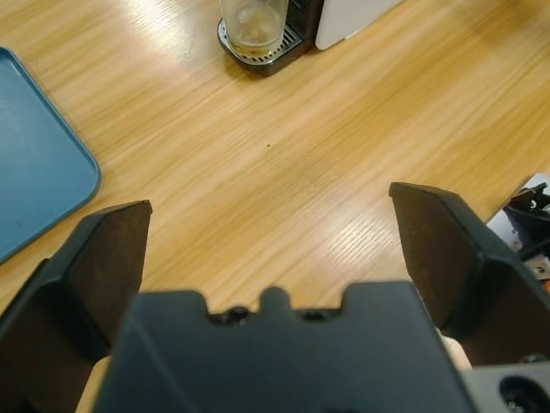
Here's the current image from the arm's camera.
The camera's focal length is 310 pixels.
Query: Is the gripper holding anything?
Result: No, there is nothing between its jaws.
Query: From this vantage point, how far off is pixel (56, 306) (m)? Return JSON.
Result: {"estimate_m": 0.071}
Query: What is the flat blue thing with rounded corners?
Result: It looks like a blue tray.
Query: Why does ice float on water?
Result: Ice floats because it is less dense than liquid water.
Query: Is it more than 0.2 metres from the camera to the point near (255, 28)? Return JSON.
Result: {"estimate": true}
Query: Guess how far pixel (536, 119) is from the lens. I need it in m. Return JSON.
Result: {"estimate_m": 0.394}
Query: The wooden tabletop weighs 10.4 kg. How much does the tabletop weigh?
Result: 10.4 kg
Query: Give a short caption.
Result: A dark robot gripper is open above a light wooden table with a few items around its edges.
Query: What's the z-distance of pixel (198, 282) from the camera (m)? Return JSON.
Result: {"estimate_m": 0.301}
